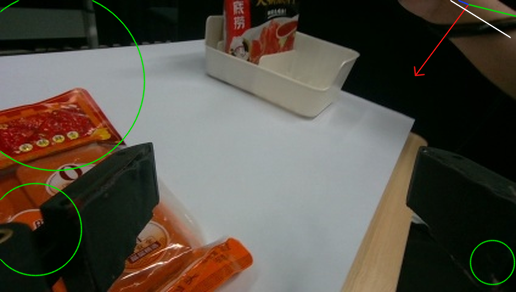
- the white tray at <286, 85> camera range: 38 cm
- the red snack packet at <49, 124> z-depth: 24 cm
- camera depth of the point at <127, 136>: 27 cm
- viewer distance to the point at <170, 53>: 52 cm
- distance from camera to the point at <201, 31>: 148 cm
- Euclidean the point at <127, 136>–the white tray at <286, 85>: 22 cm
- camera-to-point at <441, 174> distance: 8 cm
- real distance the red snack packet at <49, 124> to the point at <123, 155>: 22 cm
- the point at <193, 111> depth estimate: 35 cm
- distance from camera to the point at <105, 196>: 6 cm
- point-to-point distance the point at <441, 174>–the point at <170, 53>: 53 cm
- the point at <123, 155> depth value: 8 cm
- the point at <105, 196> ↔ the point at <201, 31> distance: 159 cm
